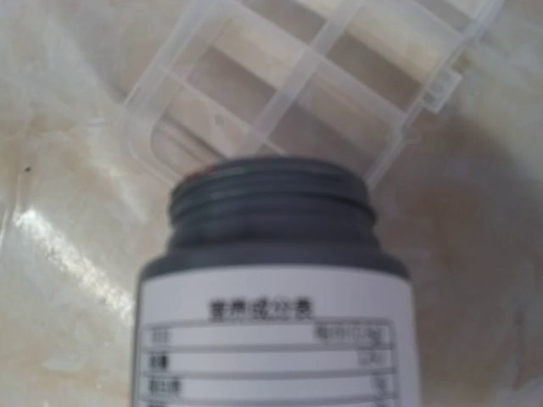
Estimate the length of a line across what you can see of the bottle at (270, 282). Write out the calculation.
Real span ≈ 4.4 cm
Endpoints: (139, 282), (409, 282)
Span in the image = 409 − 139 = 270 px
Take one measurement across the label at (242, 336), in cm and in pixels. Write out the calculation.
Real span ≈ 4.3 cm
Endpoints: (137, 336), (414, 336)
Span in the image = 414 − 137 = 277 px
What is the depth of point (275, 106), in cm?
12.5
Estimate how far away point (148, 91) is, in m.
0.131
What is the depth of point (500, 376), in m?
0.119
